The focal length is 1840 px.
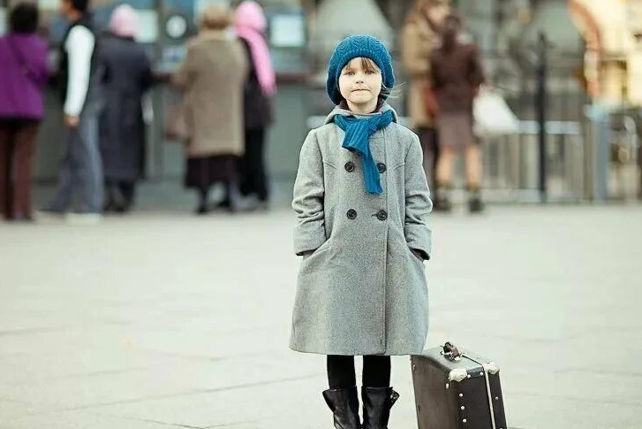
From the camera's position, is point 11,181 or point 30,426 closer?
point 30,426

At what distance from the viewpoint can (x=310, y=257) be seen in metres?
5.79

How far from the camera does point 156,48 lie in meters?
20.7

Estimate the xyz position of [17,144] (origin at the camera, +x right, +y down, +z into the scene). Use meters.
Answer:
(-2.86, -0.66, 17.29)

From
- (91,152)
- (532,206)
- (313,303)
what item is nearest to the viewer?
(313,303)

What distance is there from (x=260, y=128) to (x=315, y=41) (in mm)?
7311

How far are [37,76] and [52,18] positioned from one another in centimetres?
303

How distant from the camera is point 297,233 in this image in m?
5.81

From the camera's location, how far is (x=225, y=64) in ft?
59.0

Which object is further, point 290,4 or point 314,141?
point 290,4

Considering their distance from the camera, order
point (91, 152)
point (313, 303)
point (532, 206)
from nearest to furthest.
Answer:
1. point (313, 303)
2. point (91, 152)
3. point (532, 206)

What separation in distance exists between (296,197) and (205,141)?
12.3 metres

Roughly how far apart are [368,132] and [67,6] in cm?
1137

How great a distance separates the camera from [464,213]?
19200mm

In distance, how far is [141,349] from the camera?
813 centimetres

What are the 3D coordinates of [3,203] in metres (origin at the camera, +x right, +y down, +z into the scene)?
(-3.03, -0.11, 17.50)

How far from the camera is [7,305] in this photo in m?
9.88

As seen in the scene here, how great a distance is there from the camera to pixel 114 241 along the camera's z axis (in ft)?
47.9

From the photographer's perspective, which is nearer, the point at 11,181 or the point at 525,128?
the point at 11,181

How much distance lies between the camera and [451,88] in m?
18.1

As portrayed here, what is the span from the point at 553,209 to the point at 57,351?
12963 mm

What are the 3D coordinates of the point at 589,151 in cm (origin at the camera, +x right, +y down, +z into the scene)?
(313, -73, 2158)

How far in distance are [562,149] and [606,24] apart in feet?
84.5
